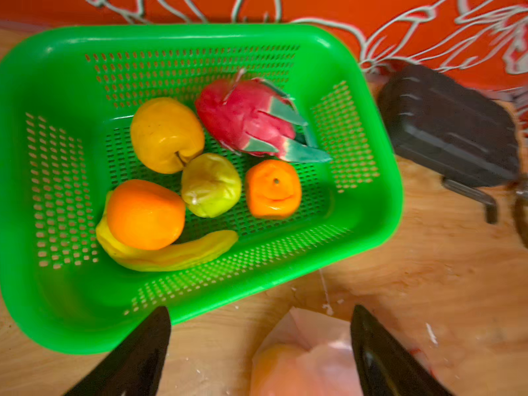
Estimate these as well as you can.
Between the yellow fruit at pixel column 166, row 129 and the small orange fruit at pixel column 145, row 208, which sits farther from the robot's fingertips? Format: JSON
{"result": "yellow fruit"}
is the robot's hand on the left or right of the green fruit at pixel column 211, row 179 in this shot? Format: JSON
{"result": "right"}
